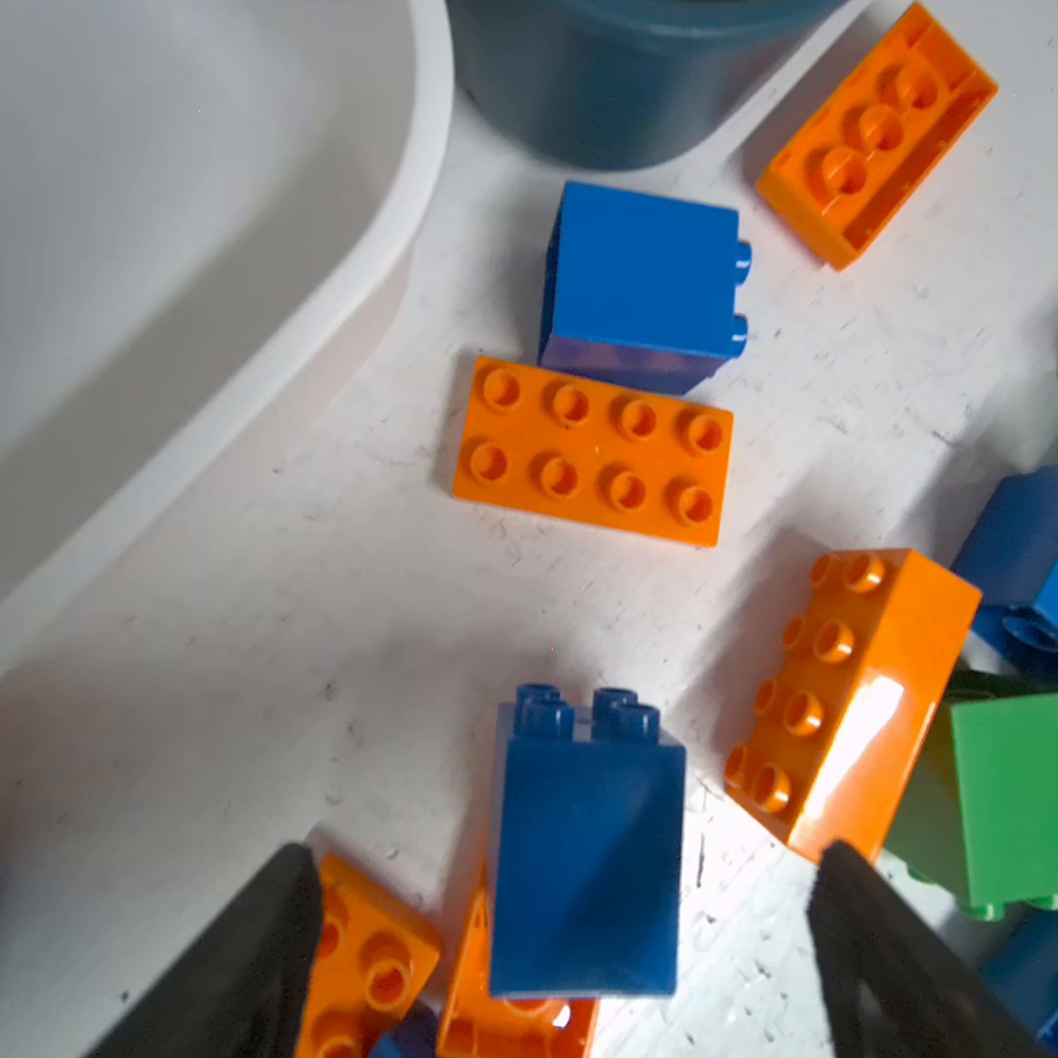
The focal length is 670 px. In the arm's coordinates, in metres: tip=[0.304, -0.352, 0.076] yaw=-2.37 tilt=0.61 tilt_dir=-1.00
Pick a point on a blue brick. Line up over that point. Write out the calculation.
Blue brick: at (584, 839)
Where the gripper would land: (539, 831)
Gap right in the picture ≈ 0.008 m
Gap up in the picture ≈ -0.002 m
Picture right, in the arm's axes = (cos(yaw), sin(yaw)) = (cos(-2.37), sin(-2.37)) = (-0.717, -0.697)
Picture up, in the arm's axes = (-sin(yaw), cos(yaw)) = (0.697, -0.717)
Move = gap right × picture right + gap up × picture up = 0.008 × (-0.717, -0.697) + (-0.002) × (0.697, -0.717) = (-0.007, -0.004) m
Target = tip + move = (0.304, -0.352) + (-0.007, -0.004) = (0.297, -0.356) m
Distance to move = √((-0.007)² + (-0.004)²) = 0.008 m
Lined up already (within 0.02 m)? 0.008 < 0.02, so yes
